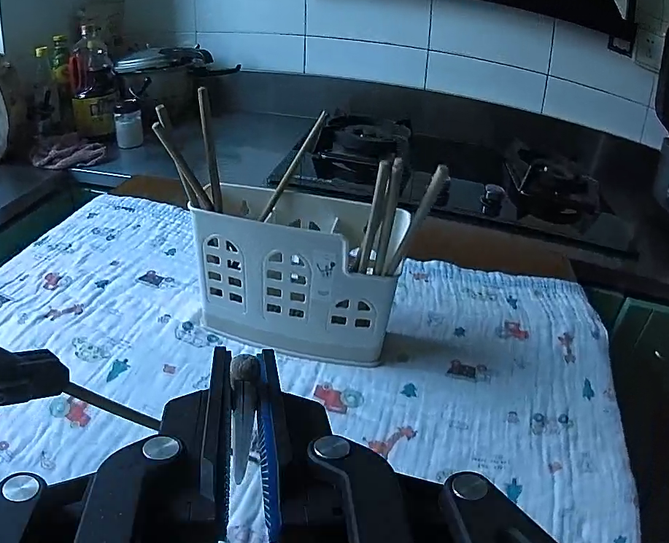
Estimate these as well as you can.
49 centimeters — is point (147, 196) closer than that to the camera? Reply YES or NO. NO
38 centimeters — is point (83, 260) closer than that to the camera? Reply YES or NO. NO
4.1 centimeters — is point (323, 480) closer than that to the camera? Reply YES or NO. NO
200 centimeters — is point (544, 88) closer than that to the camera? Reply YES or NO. YES
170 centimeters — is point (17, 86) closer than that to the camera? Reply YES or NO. YES
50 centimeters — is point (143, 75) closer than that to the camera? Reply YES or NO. NO
